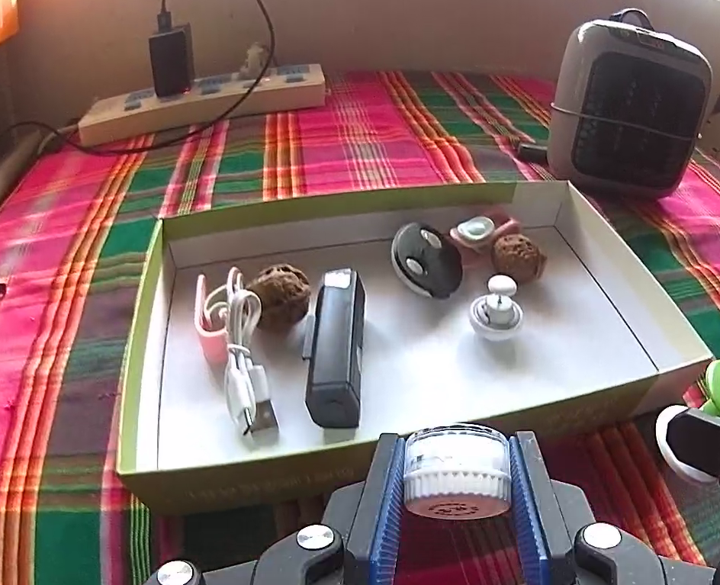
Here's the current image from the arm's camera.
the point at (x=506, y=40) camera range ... 20.6 inches
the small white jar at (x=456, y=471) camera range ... 4.0 inches
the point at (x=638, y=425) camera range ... 7.1 inches
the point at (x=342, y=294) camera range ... 8.0 inches
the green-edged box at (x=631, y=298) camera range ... 8.7 inches
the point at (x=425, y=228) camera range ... 9.8 inches
